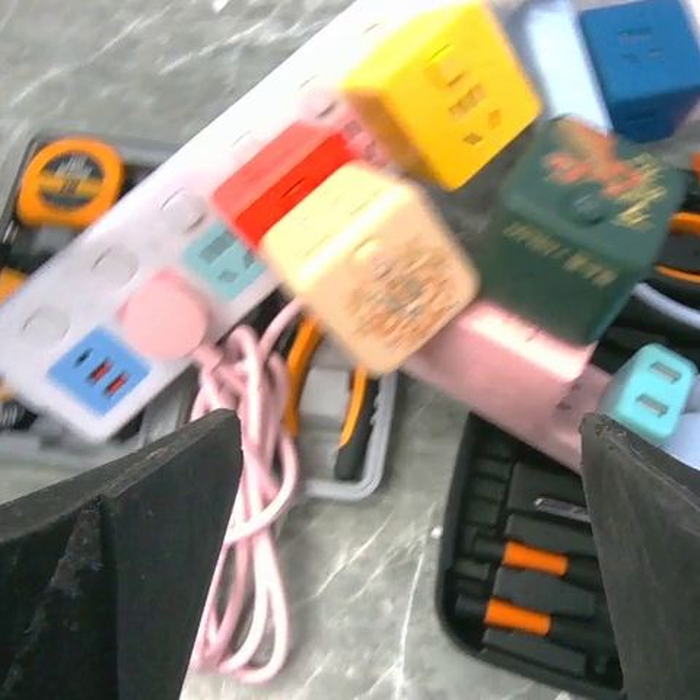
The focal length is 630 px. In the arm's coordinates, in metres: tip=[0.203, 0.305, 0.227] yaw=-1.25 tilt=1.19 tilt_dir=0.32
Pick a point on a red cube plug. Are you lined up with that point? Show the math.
Red cube plug: pixel (280, 175)
Where the gripper would land if lowered straight down: (429, 501)
Gap right in the picture ≈ -0.059 m
Gap up in the picture ≈ 0.122 m
Picture right, in the arm's axes = (cos(yaw), sin(yaw)) = (cos(-1.25), sin(-1.25)) = (0.315, -0.949)
Picture up, in the arm's axes = (-sin(yaw), cos(yaw)) = (0.949, 0.315)
Move = gap right * picture right + gap up * picture up = -0.059 * (0.315, -0.949) + 0.122 * (0.949, 0.315) = (0.097, 0.094) m
New position = tip + move = (0.203, 0.305) + (0.097, 0.094) = (0.300, 0.399) m
Distance to move = sqrt(0.097^2 + 0.094^2) = 0.135 m
Lined up (within 0.02 m)? 0.135 >= 0.02, so no
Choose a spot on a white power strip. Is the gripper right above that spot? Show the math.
White power strip: pixel (48, 341)
Where the gripper would land if lowered straight down: (429, 501)
Gap right in the picture ≈ -0.176 m
Gap up in the picture ≈ 0.066 m
Picture right, in the arm's axes = (cos(yaw), sin(yaw)) = (cos(-1.25), sin(-1.25)) = (0.315, -0.949)
Picture up, in the arm's axes = (-sin(yaw), cos(yaw)) = (0.949, 0.315)
Move = gap right * picture right + gap up * picture up = -0.176 * (0.315, -0.949) + 0.066 * (0.949, 0.315) = (0.007, 0.188) m
New position = tip + move = (0.203, 0.305) + (0.007, 0.188) = (0.210, 0.493) m
Distance to move = sqrt(0.007^2 + 0.188^2) = 0.188 m
Lined up (within 0.02 m)? 0.188 >= 0.02, so no
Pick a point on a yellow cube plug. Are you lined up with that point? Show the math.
Yellow cube plug: pixel (439, 91)
Where the gripper would land if lowered straight down: (429, 501)
Gap right in the picture ≈ 0.008 m
Gap up in the picture ≈ 0.160 m
Picture right, in the arm's axes = (cos(yaw), sin(yaw)) = (cos(-1.25), sin(-1.25)) = (0.315, -0.949)
Picture up, in the arm's axes = (-sin(yaw), cos(yaw)) = (0.949, 0.315)
Move = gap right * picture right + gap up * picture up = 0.008 * (0.315, -0.949) + 0.160 * (0.949, 0.315) = (0.154, 0.043) m
New position = tip + move = (0.203, 0.305) + (0.154, 0.043) = (0.357, 0.348) m
Distance to move = sqrt(0.154^2 + 0.043^2) = 0.160 m
Lined up (within 0.02 m)? 0.160 >= 0.02, so no
